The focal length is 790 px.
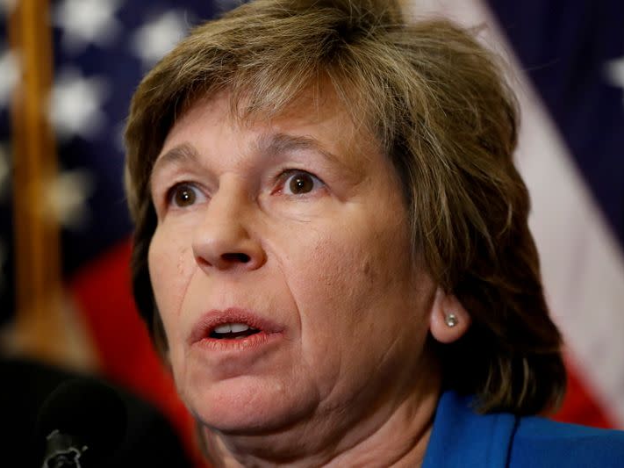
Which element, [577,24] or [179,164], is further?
[577,24]

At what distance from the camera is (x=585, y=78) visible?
2.28 metres

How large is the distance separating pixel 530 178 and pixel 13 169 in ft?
6.06

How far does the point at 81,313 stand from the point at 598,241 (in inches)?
71.0

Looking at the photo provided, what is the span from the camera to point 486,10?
2353mm

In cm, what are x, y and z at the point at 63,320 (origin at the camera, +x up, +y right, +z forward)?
(-32, -93, 293)

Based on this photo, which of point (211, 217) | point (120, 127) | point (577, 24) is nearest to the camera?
point (211, 217)

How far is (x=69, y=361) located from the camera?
9.60 ft

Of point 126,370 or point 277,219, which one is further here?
point 126,370

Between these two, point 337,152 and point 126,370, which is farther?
point 126,370

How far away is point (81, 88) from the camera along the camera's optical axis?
2.83 meters

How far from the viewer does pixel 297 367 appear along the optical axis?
1203mm

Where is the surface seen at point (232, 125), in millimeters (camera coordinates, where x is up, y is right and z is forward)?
(177, -130, 1278)

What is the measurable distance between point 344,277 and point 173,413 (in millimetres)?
1641

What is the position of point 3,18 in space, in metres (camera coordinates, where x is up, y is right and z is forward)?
(0.80, -1.14, 2.91)

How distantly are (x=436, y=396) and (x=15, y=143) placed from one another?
207cm

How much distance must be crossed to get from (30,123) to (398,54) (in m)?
1.91

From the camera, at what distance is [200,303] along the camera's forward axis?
123 centimetres

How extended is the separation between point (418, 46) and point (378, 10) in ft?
0.39

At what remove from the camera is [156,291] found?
138 cm

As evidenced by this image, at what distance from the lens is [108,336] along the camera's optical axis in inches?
112

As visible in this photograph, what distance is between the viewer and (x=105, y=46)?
282cm

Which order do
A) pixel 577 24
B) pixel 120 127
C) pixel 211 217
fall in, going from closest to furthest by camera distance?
pixel 211 217 < pixel 577 24 < pixel 120 127
